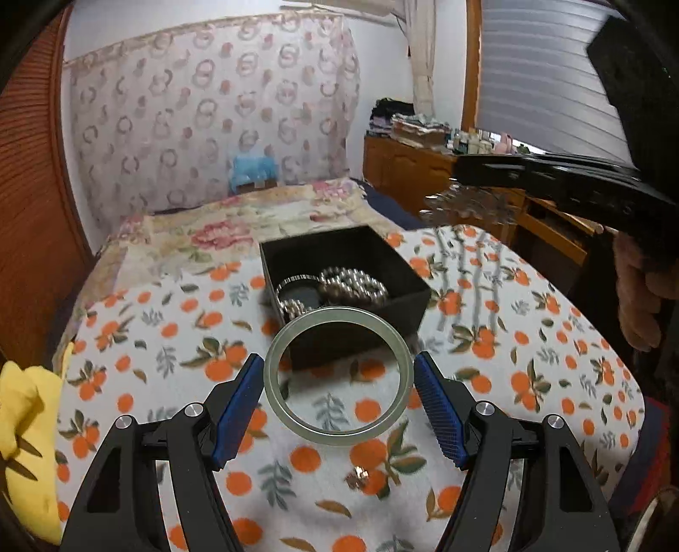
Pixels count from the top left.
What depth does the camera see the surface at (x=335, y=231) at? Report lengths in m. Looking through the camera, the surface at (x=335, y=231) is about 0.29 m away.
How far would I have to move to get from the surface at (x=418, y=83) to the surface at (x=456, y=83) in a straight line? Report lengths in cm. distance from the surface at (x=418, y=83) to the surface at (x=456, y=83) is roughly 31 cm
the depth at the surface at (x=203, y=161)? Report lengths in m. The camera sees the surface at (x=203, y=161) at a depth of 1.65 m.
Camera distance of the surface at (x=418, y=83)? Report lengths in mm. The surface at (x=418, y=83) is at a depth of 1639 mm.
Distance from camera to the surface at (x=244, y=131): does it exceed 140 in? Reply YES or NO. NO.
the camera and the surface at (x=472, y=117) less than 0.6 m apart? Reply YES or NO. NO.
